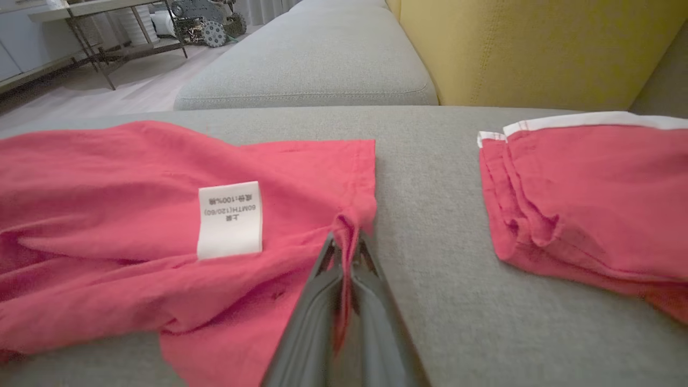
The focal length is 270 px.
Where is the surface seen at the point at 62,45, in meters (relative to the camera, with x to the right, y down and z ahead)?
(-2.013, -1.201, 1.737)

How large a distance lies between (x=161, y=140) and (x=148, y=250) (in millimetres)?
110

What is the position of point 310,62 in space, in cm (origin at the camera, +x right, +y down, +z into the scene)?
(-7.3, -31.8, 55.0)

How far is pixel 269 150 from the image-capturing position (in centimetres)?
23.2

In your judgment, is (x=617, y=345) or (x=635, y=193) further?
(x=635, y=193)

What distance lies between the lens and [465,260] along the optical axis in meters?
0.16

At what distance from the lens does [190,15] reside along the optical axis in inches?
91.82

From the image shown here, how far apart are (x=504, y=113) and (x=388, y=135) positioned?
166 millimetres

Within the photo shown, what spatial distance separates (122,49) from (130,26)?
264mm

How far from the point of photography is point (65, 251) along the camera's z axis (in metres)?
0.14

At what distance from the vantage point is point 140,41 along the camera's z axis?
254.2 cm

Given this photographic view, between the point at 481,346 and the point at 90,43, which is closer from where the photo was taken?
the point at 481,346

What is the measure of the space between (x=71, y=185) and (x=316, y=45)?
2.018ft

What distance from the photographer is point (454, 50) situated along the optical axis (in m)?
0.48

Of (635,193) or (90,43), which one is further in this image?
(90,43)

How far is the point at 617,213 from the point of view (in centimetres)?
13.9

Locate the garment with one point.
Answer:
(107,161)

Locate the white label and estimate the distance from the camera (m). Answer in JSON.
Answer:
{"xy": [230, 220], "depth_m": 0.138}

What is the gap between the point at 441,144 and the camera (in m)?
0.25
